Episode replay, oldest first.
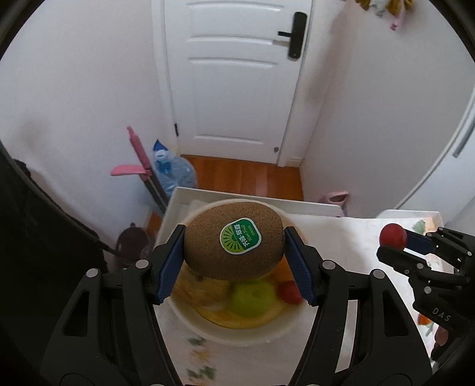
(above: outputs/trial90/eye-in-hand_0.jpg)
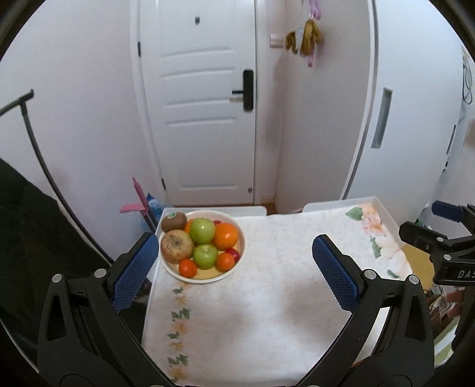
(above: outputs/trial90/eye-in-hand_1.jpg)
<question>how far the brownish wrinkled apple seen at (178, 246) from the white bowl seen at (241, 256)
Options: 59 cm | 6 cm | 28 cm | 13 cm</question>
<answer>13 cm</answer>
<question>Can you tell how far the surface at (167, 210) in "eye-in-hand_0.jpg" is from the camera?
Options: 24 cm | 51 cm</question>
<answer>24 cm</answer>
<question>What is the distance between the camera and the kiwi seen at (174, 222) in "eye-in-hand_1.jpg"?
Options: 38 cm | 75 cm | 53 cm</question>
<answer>38 cm</answer>
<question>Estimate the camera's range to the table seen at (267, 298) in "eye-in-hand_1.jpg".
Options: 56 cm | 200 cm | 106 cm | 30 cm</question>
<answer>30 cm</answer>
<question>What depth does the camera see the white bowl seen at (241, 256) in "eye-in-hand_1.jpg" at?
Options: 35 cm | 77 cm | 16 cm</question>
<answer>35 cm</answer>
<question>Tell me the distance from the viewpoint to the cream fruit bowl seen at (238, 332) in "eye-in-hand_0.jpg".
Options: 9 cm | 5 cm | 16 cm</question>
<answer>16 cm</answer>
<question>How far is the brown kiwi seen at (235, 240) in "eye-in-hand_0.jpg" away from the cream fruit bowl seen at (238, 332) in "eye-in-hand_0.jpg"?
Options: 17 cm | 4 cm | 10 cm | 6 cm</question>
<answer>17 cm</answer>
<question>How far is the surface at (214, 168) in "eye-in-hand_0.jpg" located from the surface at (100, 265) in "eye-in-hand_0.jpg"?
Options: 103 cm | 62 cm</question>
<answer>103 cm</answer>
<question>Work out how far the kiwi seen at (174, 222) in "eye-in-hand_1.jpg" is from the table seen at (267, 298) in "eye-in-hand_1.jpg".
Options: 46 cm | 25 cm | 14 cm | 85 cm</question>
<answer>25 cm</answer>
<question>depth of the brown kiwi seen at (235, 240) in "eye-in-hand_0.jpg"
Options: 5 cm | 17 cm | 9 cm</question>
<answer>9 cm</answer>
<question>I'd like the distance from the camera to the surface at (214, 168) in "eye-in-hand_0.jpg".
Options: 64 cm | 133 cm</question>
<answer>133 cm</answer>
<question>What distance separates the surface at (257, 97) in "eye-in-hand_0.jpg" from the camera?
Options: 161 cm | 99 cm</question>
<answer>99 cm</answer>
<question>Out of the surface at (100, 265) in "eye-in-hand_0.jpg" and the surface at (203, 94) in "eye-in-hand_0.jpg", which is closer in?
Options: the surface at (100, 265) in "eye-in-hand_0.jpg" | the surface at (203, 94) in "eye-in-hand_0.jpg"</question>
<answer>the surface at (100, 265) in "eye-in-hand_0.jpg"</answer>
